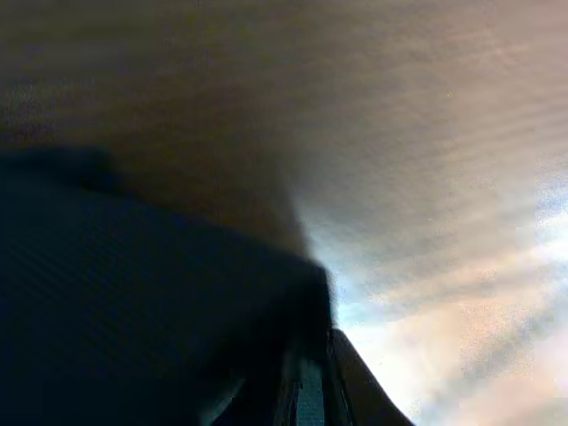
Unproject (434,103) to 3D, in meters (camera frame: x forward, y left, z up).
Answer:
(0.097, -0.039, 0.028)

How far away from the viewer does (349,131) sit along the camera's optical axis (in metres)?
0.09

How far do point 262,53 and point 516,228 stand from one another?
0.09 metres

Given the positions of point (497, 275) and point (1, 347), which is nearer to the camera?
point (1, 347)

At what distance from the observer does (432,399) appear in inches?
4.94

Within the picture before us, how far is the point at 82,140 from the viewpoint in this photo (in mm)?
82

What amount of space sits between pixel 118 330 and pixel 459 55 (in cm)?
10.6

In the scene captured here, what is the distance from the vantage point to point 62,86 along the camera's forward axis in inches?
3.09

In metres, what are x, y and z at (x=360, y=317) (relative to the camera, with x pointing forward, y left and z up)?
(0.110, -0.022, -0.030)

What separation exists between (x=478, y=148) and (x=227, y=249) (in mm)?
74

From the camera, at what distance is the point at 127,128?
83mm

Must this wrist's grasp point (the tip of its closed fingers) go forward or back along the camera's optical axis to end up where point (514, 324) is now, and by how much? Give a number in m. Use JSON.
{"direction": "forward", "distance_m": 0.030}

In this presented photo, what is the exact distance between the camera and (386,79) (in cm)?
9.3

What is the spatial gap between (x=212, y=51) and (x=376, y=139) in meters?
0.04

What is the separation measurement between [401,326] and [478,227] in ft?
0.12

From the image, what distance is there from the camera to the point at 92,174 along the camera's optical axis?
8.4 cm

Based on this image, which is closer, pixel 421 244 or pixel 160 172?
pixel 160 172

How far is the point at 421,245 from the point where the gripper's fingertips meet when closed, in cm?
4.4

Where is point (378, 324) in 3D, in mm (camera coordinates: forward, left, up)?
(112, -28, -33)

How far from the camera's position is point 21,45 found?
7.5cm

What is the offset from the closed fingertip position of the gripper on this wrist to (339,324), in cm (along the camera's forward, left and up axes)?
(1.3, -1.0, 0.2)

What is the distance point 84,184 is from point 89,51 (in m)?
0.03

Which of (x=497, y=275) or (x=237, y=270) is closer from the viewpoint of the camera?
(x=237, y=270)

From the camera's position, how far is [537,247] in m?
0.12

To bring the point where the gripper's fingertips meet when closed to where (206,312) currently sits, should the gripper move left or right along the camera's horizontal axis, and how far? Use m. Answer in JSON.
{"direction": "left", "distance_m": 0.024}
